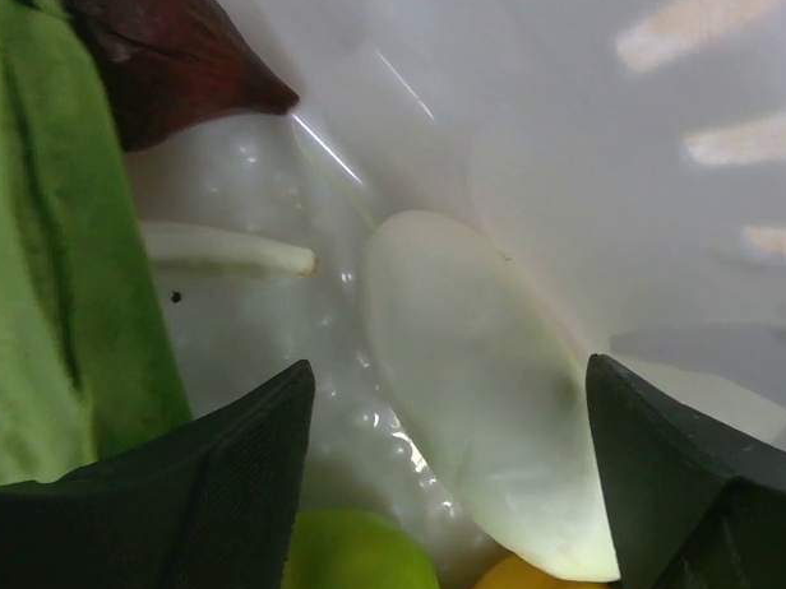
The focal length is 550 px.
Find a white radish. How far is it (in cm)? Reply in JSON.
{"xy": [479, 365], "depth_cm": 14.5}
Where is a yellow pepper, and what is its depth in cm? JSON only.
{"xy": [521, 579], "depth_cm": 18.3}
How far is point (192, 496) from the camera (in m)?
0.077
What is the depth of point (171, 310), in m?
0.176
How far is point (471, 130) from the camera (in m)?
0.181
